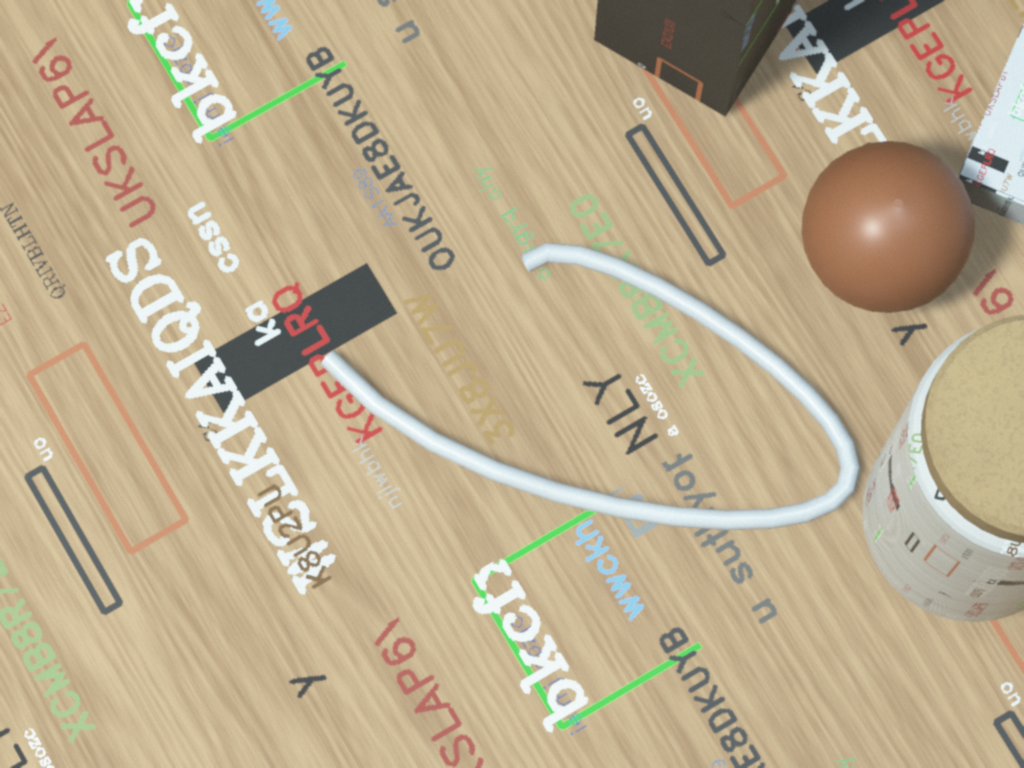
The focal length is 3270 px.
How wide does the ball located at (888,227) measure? 5.6 cm
